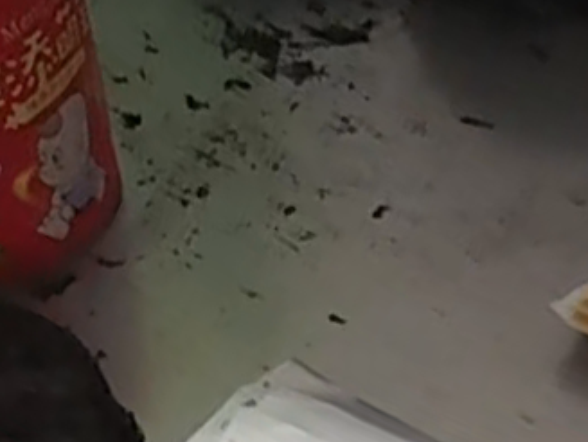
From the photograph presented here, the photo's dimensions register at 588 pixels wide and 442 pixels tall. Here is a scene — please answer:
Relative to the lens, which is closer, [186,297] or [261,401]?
[261,401]

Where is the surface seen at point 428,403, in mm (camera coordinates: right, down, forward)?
(62, 84, 516)

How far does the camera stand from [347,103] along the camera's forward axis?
0.710 meters

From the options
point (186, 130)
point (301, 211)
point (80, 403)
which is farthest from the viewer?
point (186, 130)

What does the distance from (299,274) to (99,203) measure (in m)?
0.122

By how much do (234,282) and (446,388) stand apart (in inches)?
5.19

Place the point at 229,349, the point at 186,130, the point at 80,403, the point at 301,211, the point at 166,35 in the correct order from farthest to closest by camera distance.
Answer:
the point at 166,35 > the point at 186,130 > the point at 301,211 > the point at 229,349 > the point at 80,403

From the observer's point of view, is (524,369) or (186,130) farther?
(186,130)

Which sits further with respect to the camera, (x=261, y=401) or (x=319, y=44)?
(x=319, y=44)

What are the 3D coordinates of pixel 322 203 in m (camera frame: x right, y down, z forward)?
(0.016, -0.010, 0.640)

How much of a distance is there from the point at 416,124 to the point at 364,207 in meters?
0.088

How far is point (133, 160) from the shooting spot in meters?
0.681

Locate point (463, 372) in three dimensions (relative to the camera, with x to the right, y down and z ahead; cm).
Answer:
(8.0, 7.2, 53.3)

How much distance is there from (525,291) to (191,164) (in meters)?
0.218

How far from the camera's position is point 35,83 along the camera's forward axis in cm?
54.0

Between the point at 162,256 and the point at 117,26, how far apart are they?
0.844 feet

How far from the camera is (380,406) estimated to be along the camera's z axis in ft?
1.685

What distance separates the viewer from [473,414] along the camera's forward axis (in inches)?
20.06

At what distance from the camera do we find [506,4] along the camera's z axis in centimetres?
77.5

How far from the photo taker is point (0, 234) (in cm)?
57.1

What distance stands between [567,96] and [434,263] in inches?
8.13

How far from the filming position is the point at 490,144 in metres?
0.682

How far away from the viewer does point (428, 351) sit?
0.542 metres
